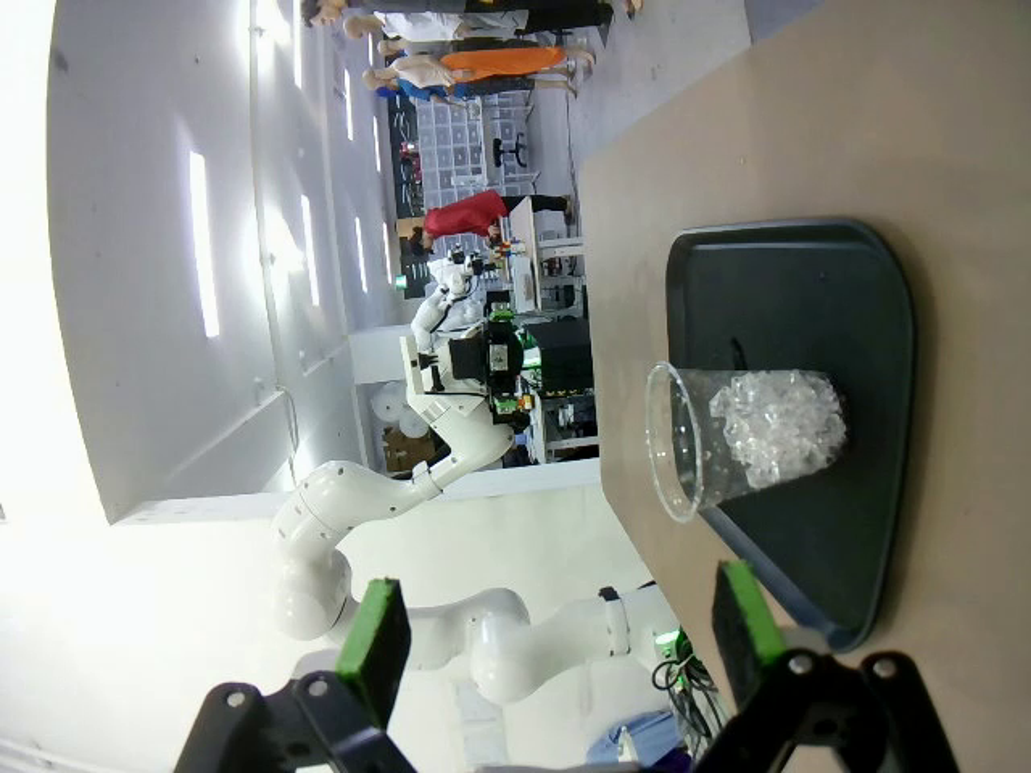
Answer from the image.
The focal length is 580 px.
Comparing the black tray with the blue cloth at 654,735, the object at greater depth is the blue cloth.
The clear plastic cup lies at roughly 285mm from the camera.
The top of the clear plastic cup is 110mm above the tabletop.
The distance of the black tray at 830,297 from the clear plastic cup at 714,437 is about 121mm.
